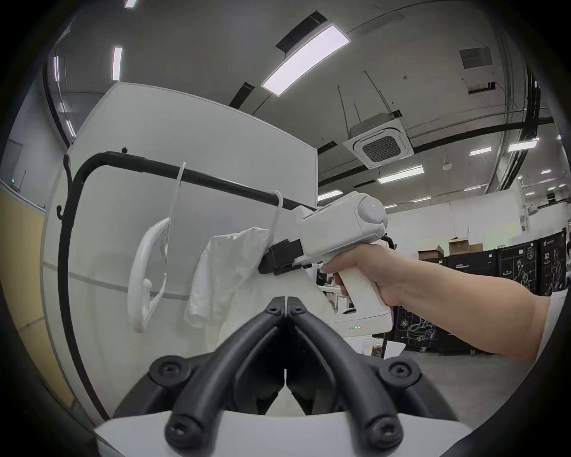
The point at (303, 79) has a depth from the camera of 10 feet.
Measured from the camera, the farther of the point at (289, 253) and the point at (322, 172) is the point at (322, 172).
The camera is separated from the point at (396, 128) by 7 feet.
